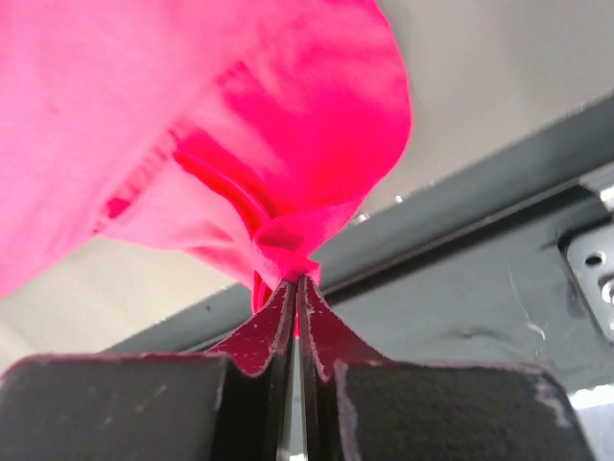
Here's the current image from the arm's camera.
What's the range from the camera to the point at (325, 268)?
Close to 8.8 inches.
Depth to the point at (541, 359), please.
Looks like 8.3 inches.
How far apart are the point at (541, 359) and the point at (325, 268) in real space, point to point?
roughly 5.2 inches
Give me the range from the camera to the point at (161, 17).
It's about 6.7 inches away.
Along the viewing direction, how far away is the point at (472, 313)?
It's about 8.2 inches away.
